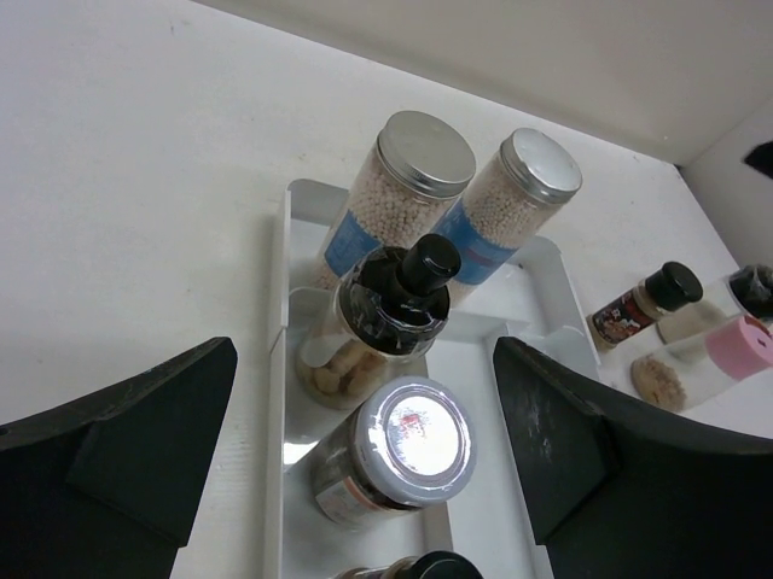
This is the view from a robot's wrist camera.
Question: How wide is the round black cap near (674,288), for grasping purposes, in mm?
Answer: The round black cap near (674,288): about 39 mm.

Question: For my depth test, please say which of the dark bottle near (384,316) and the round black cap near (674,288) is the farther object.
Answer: I'd go with the round black cap.

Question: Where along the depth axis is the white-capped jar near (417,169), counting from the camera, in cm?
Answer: It's about 24.8 cm away.

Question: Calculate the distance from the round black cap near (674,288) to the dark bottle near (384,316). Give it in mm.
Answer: It comes to 288 mm.

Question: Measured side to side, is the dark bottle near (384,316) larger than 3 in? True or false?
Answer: false

